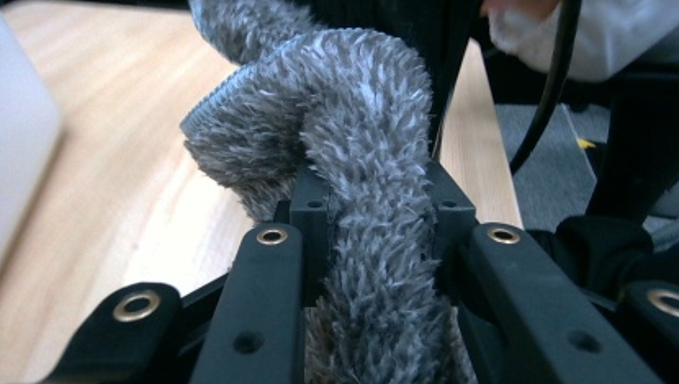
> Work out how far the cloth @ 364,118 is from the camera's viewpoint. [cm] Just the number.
9.3
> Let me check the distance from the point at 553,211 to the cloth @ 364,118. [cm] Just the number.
127.3
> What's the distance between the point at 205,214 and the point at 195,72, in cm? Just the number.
19.1
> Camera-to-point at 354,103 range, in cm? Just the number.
9.4
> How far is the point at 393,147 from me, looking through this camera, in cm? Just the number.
9.1
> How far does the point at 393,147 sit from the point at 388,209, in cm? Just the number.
1.7
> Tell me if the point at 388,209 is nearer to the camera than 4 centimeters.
Nope
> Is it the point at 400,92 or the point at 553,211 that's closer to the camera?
point at 400,92
